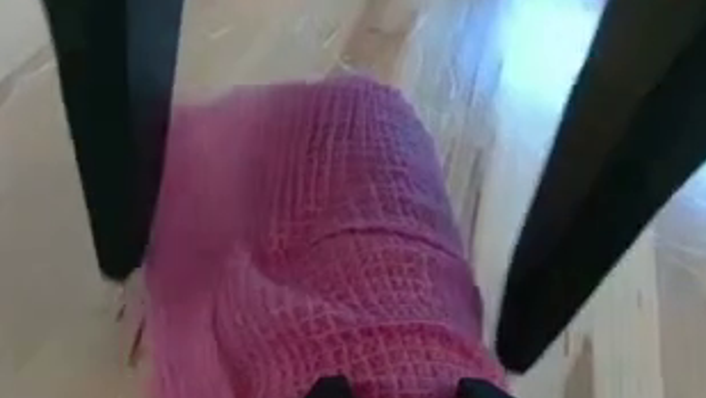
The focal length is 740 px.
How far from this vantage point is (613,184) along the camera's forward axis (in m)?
0.119

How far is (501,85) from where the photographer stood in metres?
0.265

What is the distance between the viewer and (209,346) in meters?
0.127

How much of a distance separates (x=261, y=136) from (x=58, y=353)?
0.061m

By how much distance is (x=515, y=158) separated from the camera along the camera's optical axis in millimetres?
237

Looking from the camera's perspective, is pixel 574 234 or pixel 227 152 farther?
pixel 227 152

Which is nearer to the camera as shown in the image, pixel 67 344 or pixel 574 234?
pixel 574 234

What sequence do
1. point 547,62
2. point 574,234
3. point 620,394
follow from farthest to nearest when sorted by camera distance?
point 547,62 > point 620,394 > point 574,234

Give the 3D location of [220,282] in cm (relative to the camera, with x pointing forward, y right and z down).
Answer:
(13.4, -2.4, 1.5)

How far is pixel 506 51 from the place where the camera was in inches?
11.22

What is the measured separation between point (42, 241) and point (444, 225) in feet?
0.296

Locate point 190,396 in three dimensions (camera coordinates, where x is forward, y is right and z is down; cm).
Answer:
(12.5, -2.8, 3.5)

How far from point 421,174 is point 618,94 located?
0.136 feet

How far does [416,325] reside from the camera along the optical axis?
0.116 m

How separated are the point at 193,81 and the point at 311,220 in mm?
101

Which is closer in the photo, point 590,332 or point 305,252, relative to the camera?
point 305,252

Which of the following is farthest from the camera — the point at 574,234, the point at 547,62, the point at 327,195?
the point at 547,62

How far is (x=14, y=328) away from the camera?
14.6 centimetres

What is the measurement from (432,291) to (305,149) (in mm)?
43

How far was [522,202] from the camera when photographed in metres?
0.222

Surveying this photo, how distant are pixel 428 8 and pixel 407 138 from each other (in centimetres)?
14.6

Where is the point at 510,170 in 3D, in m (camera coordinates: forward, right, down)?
(0.231, 0.048, -0.008)

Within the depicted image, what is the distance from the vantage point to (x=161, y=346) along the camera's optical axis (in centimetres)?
13.8
